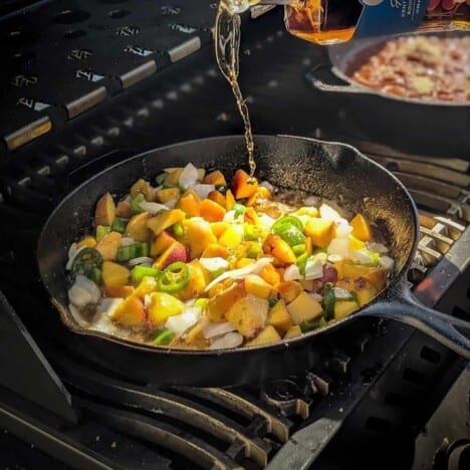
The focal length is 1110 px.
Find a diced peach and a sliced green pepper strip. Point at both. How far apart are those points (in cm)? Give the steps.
Diced peach: pixel (198, 236), depth ≈ 84.3 cm
Sliced green pepper strip: pixel (328, 301), depth ≈ 77.6 cm
Offset in the image plane ≈ 10.4 cm
Depth offset = 84.3 - 77.6 = 6.7 cm
Distance = √(offset in the image plane² + depth offset²) = √(10.4² + 6.7²) = 12.4 cm
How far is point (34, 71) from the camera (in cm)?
82.2
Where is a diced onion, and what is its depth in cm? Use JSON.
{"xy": [240, 272], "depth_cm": 80.6}
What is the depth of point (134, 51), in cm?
84.0
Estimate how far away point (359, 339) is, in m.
0.745
